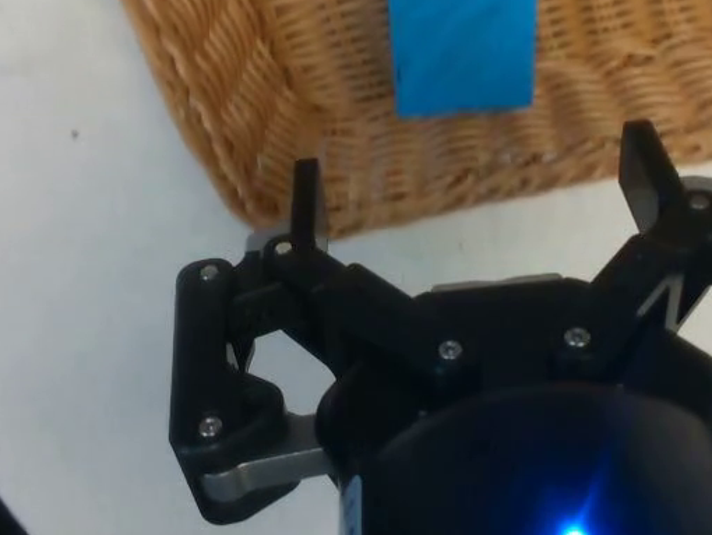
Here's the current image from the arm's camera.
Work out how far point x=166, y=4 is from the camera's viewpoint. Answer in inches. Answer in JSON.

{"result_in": 11.8}

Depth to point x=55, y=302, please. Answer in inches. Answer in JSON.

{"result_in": 17.9}

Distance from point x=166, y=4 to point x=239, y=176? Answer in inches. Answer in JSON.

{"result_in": 2.7}

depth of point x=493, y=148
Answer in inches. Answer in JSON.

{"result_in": 13.4}

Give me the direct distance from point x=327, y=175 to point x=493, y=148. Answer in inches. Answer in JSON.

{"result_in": 2.8}

